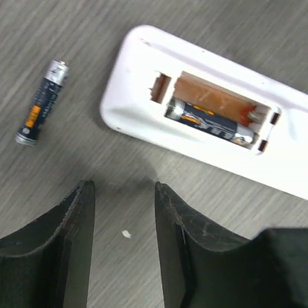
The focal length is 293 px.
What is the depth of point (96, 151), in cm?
15.0
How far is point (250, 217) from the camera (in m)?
0.17
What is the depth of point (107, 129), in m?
0.15
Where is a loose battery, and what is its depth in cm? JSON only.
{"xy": [42, 103], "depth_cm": 13.4}
